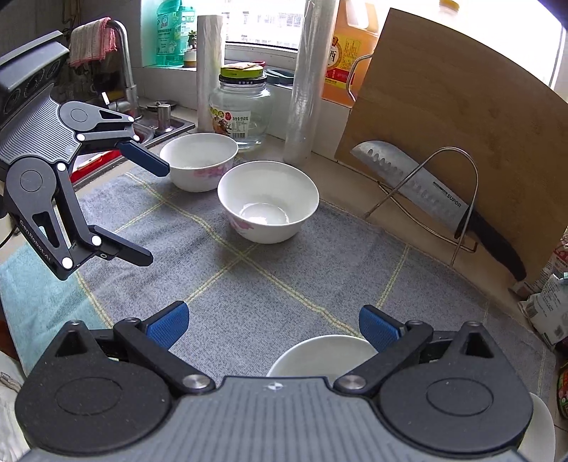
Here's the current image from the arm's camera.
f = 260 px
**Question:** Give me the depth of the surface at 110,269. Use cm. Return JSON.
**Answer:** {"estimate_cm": 25.7}

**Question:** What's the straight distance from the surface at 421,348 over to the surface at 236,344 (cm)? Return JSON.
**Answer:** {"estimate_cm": 18.1}

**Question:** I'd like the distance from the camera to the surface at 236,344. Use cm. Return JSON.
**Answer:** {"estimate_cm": 22.2}

